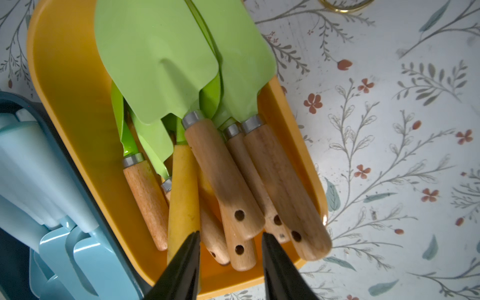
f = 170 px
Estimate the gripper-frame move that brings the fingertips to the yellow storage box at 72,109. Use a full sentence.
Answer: In gripper coordinates, the offset from the fingertips to the yellow storage box at 72,109 is 138 mm to the left, 51 mm up and 78 mm forward.
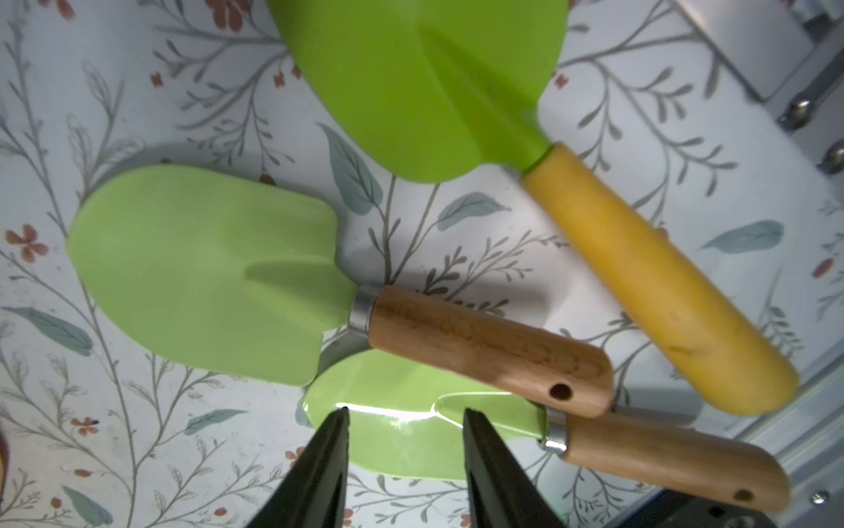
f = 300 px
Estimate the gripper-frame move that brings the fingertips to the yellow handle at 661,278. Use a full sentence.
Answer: In gripper coordinates, the offset from the fingertips to the yellow handle at 661,278 is 78 mm to the right, 42 mm up and 17 mm forward.
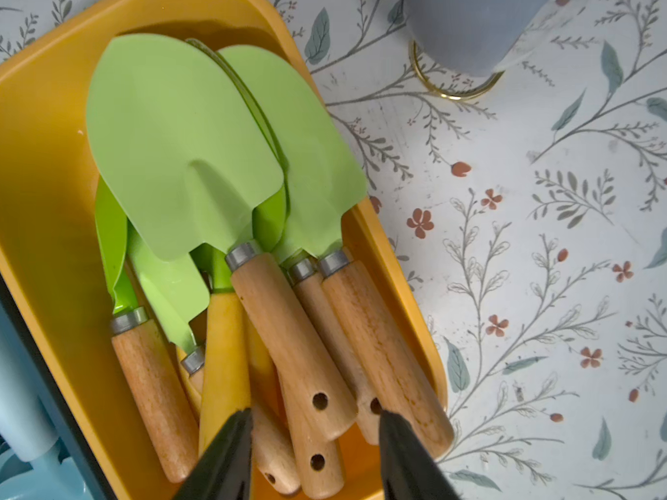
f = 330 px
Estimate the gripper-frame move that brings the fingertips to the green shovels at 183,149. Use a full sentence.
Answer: In gripper coordinates, the offset from the fingertips to the green shovels at 183,149 is 68 mm to the left, 54 mm up and 101 mm forward.
